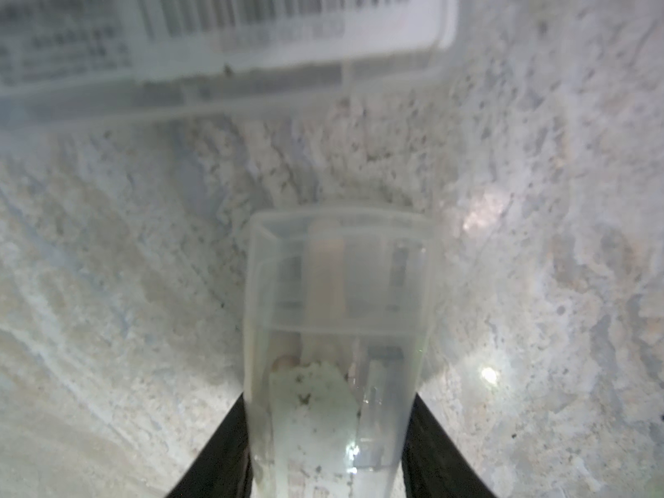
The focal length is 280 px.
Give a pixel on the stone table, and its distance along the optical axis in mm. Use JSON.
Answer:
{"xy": [90, 258], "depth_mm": 78}

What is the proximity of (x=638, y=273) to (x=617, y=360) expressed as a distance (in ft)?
0.095

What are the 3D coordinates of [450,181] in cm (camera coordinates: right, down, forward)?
(2.9, -1.5, 7.0)

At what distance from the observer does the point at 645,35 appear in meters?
0.057

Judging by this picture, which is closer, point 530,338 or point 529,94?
point 529,94

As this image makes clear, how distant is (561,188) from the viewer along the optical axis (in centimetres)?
7.0

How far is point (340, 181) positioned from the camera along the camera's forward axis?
0.069m

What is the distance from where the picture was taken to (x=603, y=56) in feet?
0.192

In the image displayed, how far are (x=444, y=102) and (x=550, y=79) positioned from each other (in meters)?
0.022

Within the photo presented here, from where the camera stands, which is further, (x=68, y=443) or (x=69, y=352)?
(x=68, y=443)

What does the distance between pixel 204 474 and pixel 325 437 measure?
0.097 ft

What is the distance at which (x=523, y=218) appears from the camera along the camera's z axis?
0.239 feet

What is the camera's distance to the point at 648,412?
0.099 m

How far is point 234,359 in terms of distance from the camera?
0.305 ft

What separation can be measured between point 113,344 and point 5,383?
5.2 cm

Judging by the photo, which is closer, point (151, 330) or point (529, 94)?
point (529, 94)

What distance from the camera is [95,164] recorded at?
68mm

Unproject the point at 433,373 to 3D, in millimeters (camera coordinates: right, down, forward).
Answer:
(33, 38, 93)
